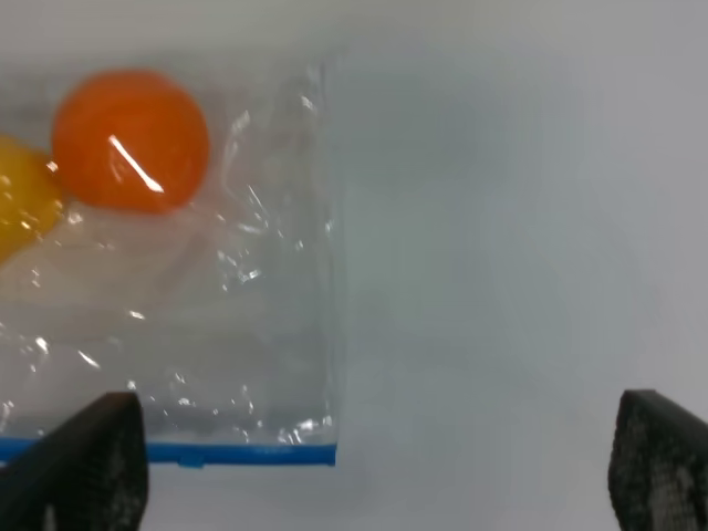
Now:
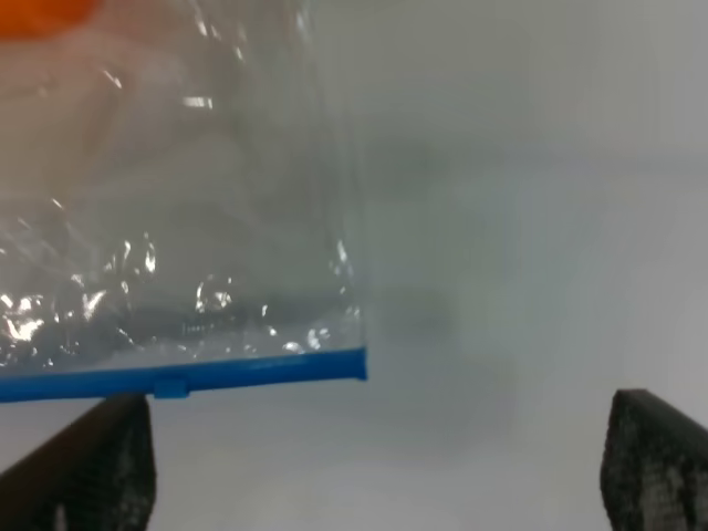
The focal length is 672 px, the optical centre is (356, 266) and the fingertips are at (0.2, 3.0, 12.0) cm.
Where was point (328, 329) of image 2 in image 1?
[310, 427]
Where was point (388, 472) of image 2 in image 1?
out of view
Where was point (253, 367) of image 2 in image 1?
[255, 452]
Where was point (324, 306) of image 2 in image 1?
[310, 414]
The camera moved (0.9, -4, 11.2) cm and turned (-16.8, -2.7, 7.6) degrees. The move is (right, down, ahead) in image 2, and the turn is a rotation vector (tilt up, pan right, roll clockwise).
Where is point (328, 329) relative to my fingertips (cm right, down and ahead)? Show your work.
Match in image 1: (310, 427)
Lens distortion: small
Corrected for the turn = (310, 427) rotated by (16.8, 2.7, -7.6) degrees = (351, 230)
Shift in y = 230 - 329 = -99 px
Pixels from centre = 230 - 266 = -36 px
Depth = (focal length * move down - pixels from centre * move ahead) / shift = (672 * (-4) - (-36) * 11.2) / (-99) = (-2688 - (-403.2)) / (-99) = -2284.8 / (-99) = 23.1 cm
Right of the camera = (x - centre x) * depth / focal length = (328 - 356) * 23.1 / 672 = -1.0 cm
Down from the camera = (y - centre y) * depth / focal length = (329 - 266) * 23.1 / 672 = 2.2 cm
From the fingertips = (right, down, depth) - fingertips = (-1.0, 2.2, 23.1) - (0.2, 3.0, 12.0) = (-1.2, -0.8, 11.1) cm
If I closed now, would that point be between the fingertips? no
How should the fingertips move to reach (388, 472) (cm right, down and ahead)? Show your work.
Match in image 1: out of view, so can't triangulate
Depth by eye: about 23.2 cm
Right of the camera = (x - centre x) * depth / focal length = (388 - 356) * 23.2 / 672 = 1.1 cm
Down from the camera = (y - centre y) * depth / focal length = (472 - 266) * 23.2 / 672 = 7.1 cm
From the fingertips = (right, down, depth) - fingertips = (1.1, 7.1, 23.2) - (0.2, 3.0, 12.0) = (0.9, 4.1, 11.2) cm
If I closed now, would that point be between the fingertips? no
